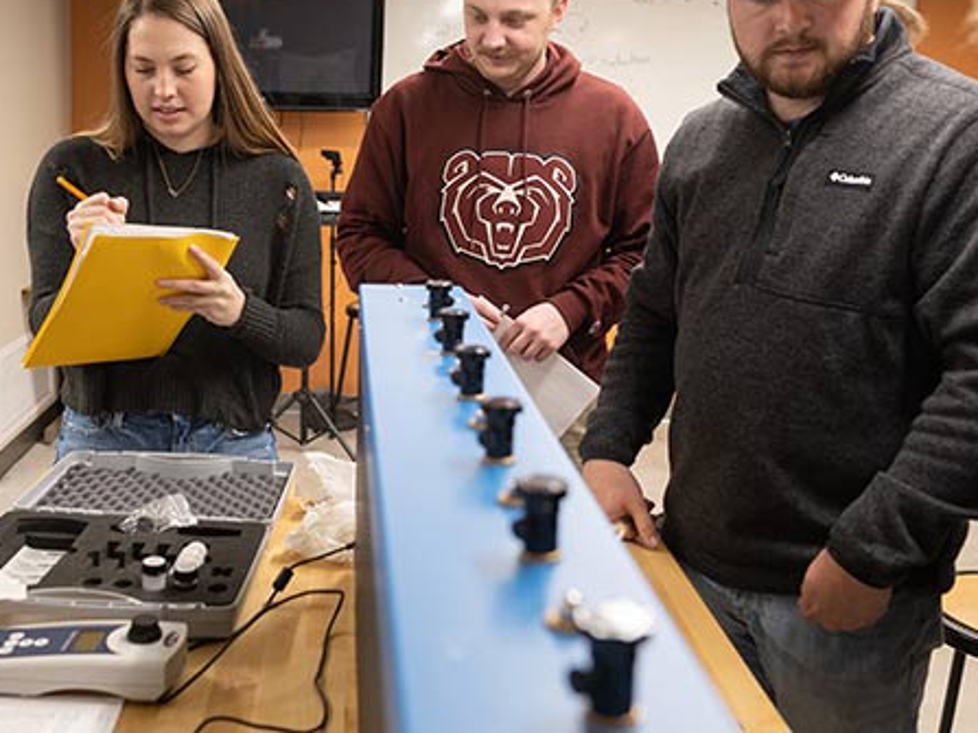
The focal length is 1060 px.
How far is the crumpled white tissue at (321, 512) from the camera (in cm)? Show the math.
Opposite edges: (326, 452), (315, 558)
Actual size ≈ 14.5 cm
Size in the image = √((326 − 315)² + (558 − 452)²) = 107 px
Depth = focal length × actual size / size in the image = 1060 × 14.5 / 107 = 143.6 cm
